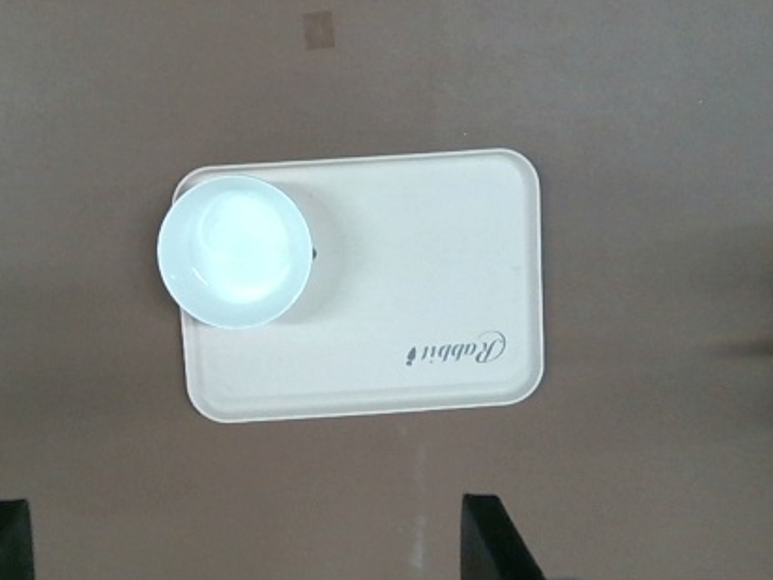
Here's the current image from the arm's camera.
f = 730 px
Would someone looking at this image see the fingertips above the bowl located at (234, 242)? No.
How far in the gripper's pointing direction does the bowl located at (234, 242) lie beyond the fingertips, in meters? About 0.432m.
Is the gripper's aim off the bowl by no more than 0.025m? No.
